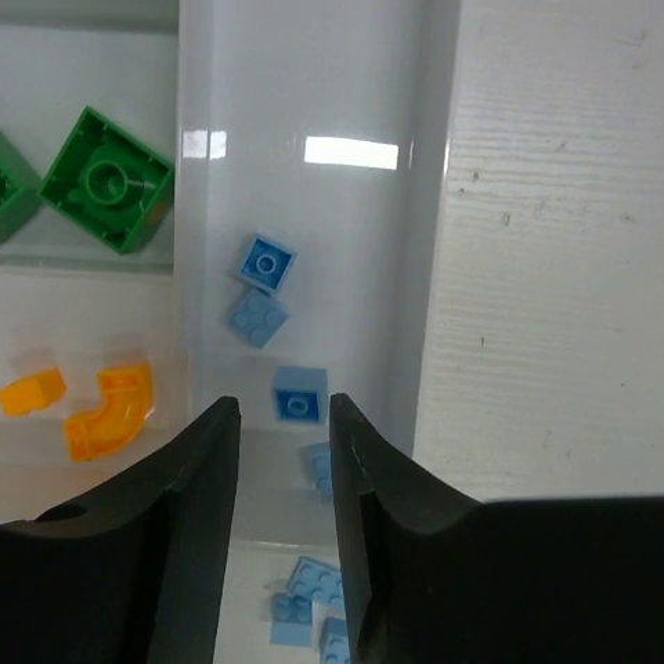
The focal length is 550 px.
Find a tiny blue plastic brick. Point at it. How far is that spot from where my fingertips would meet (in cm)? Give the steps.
Where the fingertips would meet: pixel (283, 407), depth ~ 14.9 cm
Tiny blue plastic brick: pixel (264, 266), depth ~ 18.4 cm
Ahead = object depth - fingertip depth = 18.4 - 14.9 = 3.5 cm
Right of the fingertips ~ -0.8 cm
Down from the fingertips ~ -4.3 cm
Total distance = sqrt(ahead**2 + right**2 + down**2) = sqrt(3.5**2 + (-0.8)**2 + (-4.3)**2) = 5.6 cm
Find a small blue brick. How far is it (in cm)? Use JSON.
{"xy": [317, 581], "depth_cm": 21.8}
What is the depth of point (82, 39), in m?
0.175
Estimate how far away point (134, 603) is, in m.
0.062
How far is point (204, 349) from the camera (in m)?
0.198
